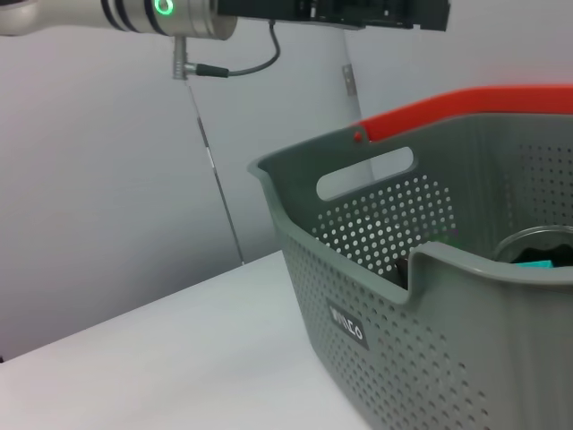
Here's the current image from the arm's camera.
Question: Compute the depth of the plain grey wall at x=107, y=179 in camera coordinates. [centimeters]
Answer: Roughly 77.2 centimeters.

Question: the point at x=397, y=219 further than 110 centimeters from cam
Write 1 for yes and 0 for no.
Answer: 0

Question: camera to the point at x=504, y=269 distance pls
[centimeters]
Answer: Roughly 19.7 centimeters.

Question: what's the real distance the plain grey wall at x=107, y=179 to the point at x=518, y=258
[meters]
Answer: Roughly 0.560 meters.

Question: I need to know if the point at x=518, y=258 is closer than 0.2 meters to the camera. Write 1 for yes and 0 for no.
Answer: 0

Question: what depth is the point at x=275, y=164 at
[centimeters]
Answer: Roughly 49.3 centimeters.

